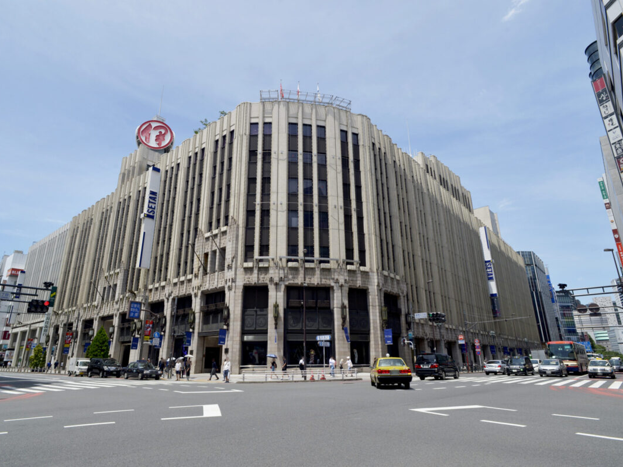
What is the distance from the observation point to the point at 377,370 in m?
20.9

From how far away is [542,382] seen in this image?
1032 inches

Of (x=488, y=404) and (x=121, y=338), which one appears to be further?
(x=121, y=338)

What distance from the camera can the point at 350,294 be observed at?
4100 cm

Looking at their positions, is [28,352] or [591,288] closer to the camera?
[591,288]

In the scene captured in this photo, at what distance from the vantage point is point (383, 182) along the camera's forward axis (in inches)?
1934

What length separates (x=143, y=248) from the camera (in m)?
51.4

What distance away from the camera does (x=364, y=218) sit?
44122 mm

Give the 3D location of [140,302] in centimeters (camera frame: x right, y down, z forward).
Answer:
(-2182, 879, 4642)

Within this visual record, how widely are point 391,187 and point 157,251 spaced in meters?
34.1

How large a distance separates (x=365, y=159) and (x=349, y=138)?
3.41 meters

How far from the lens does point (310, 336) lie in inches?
1495

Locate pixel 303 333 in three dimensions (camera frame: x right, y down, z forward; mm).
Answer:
(-782, 10269, 37685)

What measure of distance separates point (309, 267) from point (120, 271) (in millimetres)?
33251

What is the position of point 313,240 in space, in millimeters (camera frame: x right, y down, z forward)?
(262, 761, 40887)

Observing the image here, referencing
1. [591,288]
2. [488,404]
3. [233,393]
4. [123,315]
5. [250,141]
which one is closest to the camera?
[488,404]

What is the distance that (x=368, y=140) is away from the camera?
48139 millimetres

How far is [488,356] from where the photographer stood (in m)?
68.8

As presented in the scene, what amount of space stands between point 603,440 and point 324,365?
31.1 m

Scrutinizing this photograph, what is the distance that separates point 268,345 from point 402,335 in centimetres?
1699

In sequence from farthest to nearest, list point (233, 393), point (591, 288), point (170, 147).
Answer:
1. point (170, 147)
2. point (591, 288)
3. point (233, 393)

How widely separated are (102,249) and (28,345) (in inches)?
1264

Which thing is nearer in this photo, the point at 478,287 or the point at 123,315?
the point at 123,315
